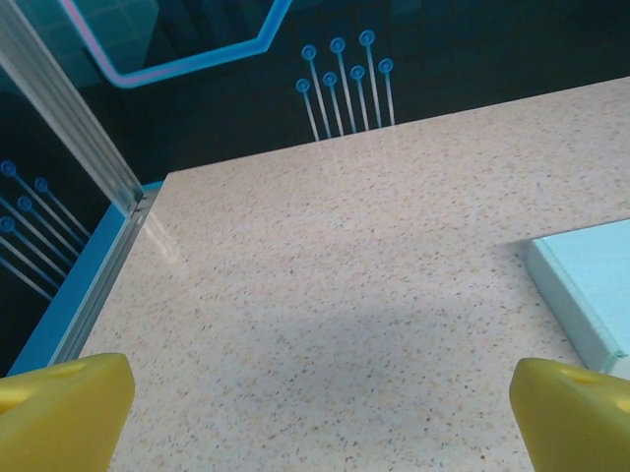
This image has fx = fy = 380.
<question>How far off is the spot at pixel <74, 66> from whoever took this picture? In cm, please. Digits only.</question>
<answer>50.3</answer>
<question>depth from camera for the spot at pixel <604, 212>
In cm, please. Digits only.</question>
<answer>35.0</answer>
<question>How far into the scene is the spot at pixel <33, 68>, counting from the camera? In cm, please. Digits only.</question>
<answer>47.7</answer>
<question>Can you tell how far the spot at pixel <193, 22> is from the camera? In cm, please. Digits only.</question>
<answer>46.2</answer>
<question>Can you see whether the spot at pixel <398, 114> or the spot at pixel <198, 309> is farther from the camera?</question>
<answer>spot at pixel <398, 114></answer>
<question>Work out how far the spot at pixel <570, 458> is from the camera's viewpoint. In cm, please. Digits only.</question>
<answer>7.3</answer>
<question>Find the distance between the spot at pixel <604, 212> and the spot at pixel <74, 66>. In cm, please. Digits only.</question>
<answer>64.0</answer>
